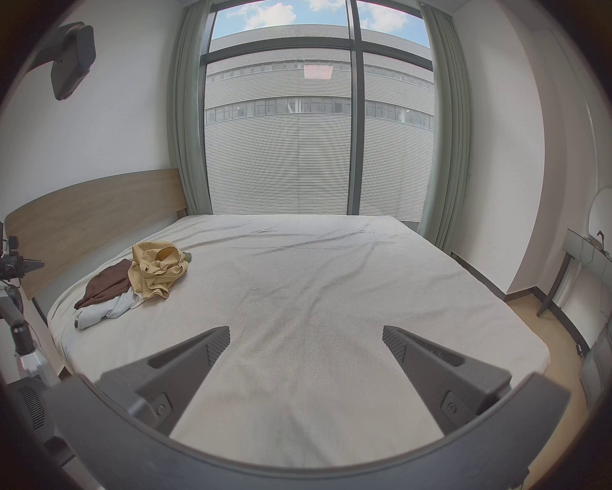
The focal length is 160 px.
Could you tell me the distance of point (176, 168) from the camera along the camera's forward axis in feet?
3.970

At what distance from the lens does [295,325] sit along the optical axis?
385 millimetres

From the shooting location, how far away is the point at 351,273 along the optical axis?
1.945 ft

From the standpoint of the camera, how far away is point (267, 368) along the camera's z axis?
0.922ft

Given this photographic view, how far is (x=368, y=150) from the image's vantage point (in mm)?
1238

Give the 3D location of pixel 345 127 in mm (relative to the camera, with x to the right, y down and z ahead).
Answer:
(357, -1049, 1251)

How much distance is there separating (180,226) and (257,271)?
974 millimetres

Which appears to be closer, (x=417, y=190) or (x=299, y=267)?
(x=299, y=267)

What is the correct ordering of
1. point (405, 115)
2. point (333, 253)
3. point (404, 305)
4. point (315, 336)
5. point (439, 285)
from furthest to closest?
1. point (405, 115)
2. point (333, 253)
3. point (439, 285)
4. point (404, 305)
5. point (315, 336)

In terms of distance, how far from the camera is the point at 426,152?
46.46 inches

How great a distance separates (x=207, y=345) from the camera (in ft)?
0.213

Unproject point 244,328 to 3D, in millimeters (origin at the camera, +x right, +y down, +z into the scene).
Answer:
(-153, 207, 372)

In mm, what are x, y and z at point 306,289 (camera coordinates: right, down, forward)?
(3, 138, 513)

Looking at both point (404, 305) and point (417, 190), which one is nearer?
point (404, 305)

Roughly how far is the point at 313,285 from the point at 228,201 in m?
1.369

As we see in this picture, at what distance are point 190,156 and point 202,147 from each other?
162 millimetres

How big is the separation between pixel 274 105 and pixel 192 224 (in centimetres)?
123.7

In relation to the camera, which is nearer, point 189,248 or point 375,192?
point 189,248

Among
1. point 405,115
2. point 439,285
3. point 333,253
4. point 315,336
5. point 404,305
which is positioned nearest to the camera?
point 315,336

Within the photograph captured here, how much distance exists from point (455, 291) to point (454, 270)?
19.3cm

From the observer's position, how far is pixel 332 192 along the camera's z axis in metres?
1.492

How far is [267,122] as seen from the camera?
1.239 metres

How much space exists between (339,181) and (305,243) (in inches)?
35.53
